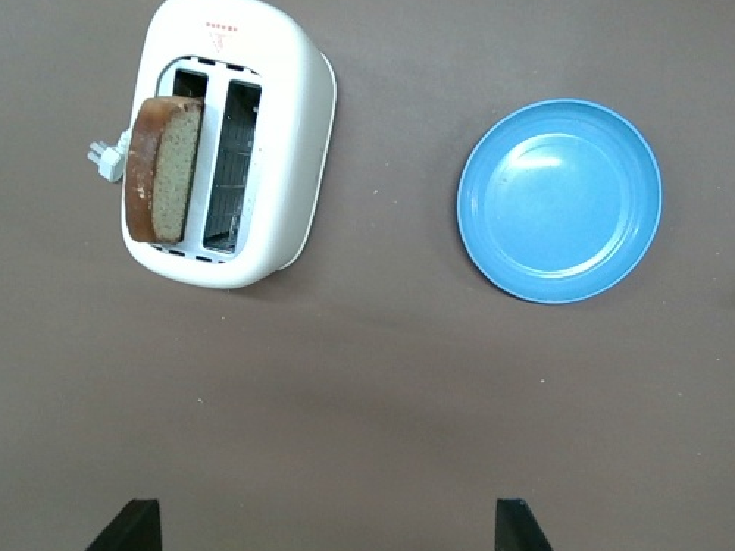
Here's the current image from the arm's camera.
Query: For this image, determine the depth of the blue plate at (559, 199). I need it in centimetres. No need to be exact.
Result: The blue plate at (559, 199) sits about 57 cm away.
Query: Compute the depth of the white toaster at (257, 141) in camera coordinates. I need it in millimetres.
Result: It's about 429 mm away.
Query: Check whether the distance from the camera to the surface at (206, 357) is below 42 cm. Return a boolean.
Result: false
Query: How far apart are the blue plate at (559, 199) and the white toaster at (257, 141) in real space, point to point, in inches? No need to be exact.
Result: Estimated: 12 in.
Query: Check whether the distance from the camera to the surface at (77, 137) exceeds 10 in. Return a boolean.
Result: true
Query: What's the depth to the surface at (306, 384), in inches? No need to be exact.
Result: Estimated at 25 in.
